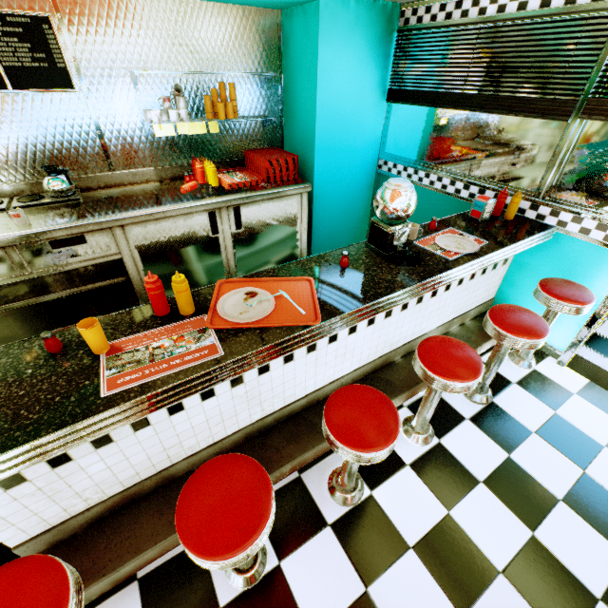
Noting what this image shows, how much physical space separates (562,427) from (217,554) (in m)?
2.63

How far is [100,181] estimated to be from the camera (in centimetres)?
308

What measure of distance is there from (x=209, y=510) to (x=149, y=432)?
2.02 ft

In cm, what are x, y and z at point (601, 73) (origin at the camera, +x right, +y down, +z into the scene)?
(205, -159, 210)

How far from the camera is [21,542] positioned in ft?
4.85

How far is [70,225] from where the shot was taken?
2441mm

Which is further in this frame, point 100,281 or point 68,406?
point 100,281

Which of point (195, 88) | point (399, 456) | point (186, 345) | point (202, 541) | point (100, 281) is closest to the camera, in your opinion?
point (202, 541)

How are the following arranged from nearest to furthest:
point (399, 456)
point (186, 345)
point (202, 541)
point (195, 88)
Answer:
point (202, 541)
point (186, 345)
point (399, 456)
point (195, 88)

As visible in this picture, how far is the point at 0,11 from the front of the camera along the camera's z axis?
2.25m

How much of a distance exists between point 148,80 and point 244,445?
3.38 m

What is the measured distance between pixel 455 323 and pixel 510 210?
1.09m

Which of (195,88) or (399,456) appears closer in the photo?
(399,456)

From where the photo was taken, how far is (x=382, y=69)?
334cm

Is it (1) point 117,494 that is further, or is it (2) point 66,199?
(2) point 66,199

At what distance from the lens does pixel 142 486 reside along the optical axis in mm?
1727

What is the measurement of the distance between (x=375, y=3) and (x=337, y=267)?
2896 mm

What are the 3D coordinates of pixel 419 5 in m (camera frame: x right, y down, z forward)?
(1.12, -2.89, 2.94)

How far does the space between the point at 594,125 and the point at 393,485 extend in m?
2.94

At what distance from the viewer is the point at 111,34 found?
8.59 feet

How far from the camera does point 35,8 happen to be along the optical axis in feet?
7.66

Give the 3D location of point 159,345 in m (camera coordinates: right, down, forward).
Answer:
(-0.65, 0.19, 1.37)

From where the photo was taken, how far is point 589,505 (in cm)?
191
